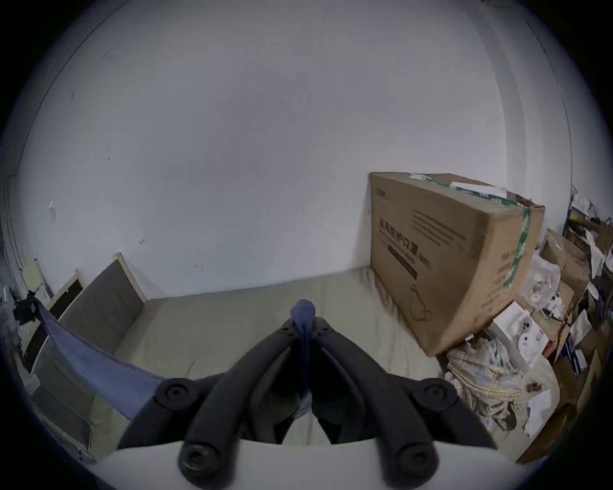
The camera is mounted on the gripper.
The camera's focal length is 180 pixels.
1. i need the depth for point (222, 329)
68.4 cm.
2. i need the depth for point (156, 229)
73.7 cm.
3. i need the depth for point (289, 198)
77.8 cm.
